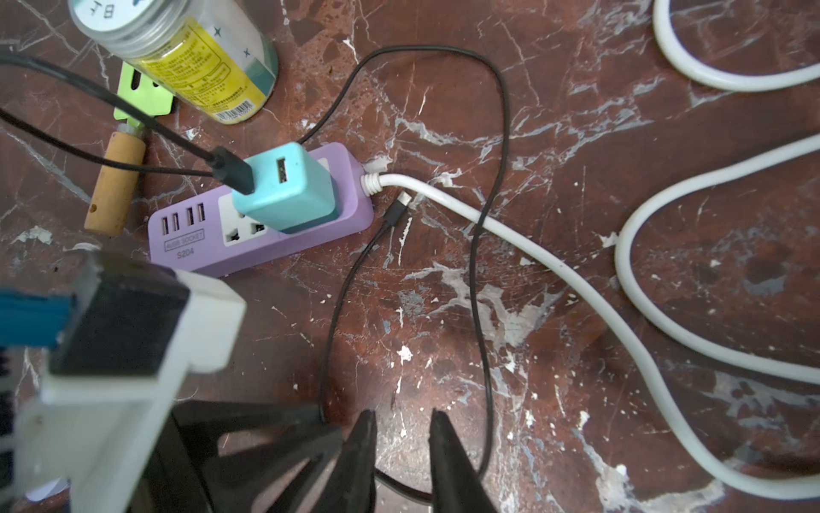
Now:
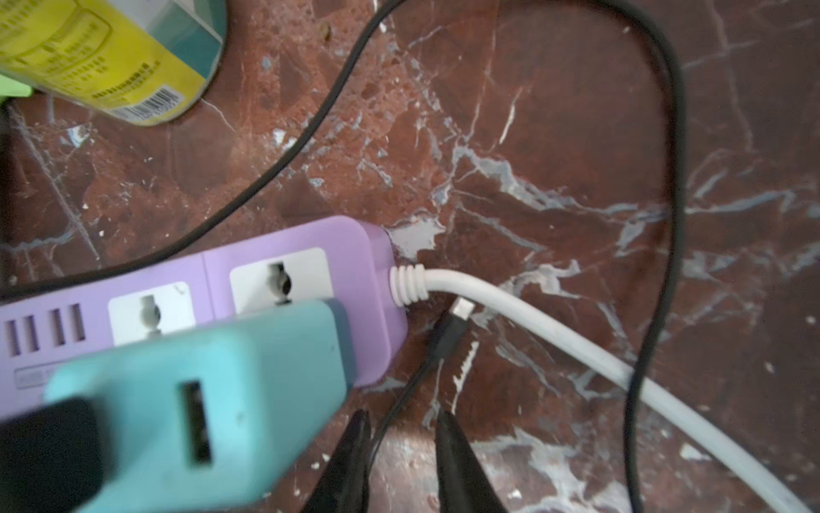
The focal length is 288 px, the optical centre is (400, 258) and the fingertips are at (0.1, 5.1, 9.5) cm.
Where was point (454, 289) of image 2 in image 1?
[395, 183]
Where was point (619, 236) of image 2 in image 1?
[480, 153]
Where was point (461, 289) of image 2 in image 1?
[399, 182]
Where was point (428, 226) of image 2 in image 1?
[383, 160]
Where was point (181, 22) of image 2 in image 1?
[258, 67]
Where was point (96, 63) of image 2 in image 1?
[221, 86]
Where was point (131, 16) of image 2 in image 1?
[238, 64]
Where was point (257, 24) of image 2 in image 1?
[294, 68]
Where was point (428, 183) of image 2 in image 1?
[383, 138]
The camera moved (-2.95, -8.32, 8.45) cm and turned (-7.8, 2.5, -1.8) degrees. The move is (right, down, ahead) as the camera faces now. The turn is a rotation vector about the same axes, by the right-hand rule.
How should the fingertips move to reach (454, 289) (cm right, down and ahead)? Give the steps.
In image 1: (395, 183)
Lens distortion: small
Without the rotation = (395, 183) rotated by (7.8, -2.5, 1.8) degrees = (385, 139)
Disparity in y = 139 - 289 = -150 px
Pixels from centre = 139 - 258 = -119 px
Depth = (focal length × move down - pixels from centre × move ahead) / disparity = (288 × (-8.32) - (-119) × 8.45) / (-150) = (-2396.16 - (-1005.55)) / (-150) = -1390.61 / (-150) = 9.3 cm
Right of the camera = (x - centre x) × depth / focal length = (454 - 400) × 9.3 / 288 = 1.7 cm
Down from the camera = (y - centre y) × depth / focal length = (289 - 258) × 9.3 / 288 = 1.0 cm
From the fingertips = (right, down, depth) - fingertips = (1.7, 1.0, 9.3) - (0.1, 5.1, 9.5) = (1.6, -4.1, -0.2) cm
Between the fingers? no
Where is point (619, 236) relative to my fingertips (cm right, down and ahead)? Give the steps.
In image 1: (480, 153)
Lens distortion: small
Without the rotation = (480, 153) rotated by (7.8, -2.5, 1.8) degrees = (475, 110)
Disparity in x = 475 - 619 = -144 px
Pixels from centre = 475 - 400 = 75 px
Depth = (focal length × move right - pixels from centre × move ahead) / disparity = (288 × (-2.95) - 75 × 8.45) / (-144) = (-849.6 - 633.75) / (-144) = -1483.35 / (-144) = 10.3 cm
Right of the camera = (x - centre x) × depth / focal length = (619 - 400) × 10.3 / 288 = 7.8 cm
Down from the camera = (y - centre y) × depth / focal length = (236 - 258) × 10.3 / 288 = -0.8 cm
From the fingertips = (right, down, depth) - fingertips = (7.8, -0.8, 10.3) - (0.1, 5.1, 9.5) = (7.7, -5.9, 0.8) cm
Between the fingers? no
